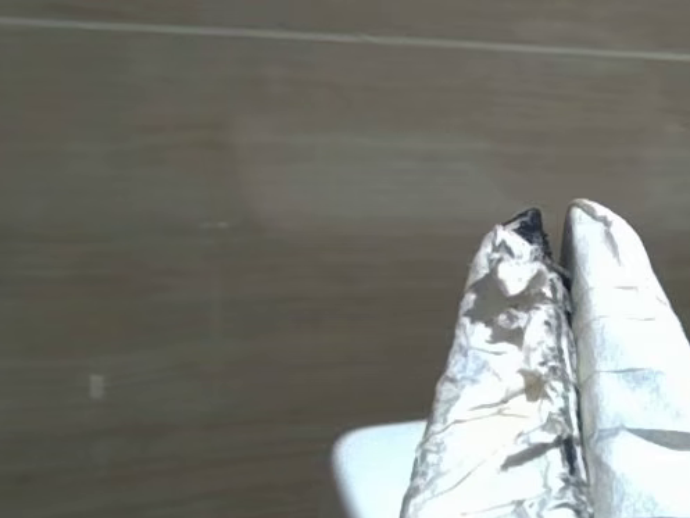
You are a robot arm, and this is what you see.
Give an estimate of the distance between point (3,209) and point (236,274). Use mm.

102mm.

Estimate the distance that separates point (145,429) and point (96,385). Use mm.

38mm.

Say which is nearer to the lens: point (0,72) or point (96,385).

Point (0,72).

Could you work out the distance between point (500,7) and point (426,229) (mm)?

113mm.

which is nearer, point (500,7) or point (145,429)

Point (500,7).

How far away from the viewer does point (426,229) sit (mm)?

449mm.

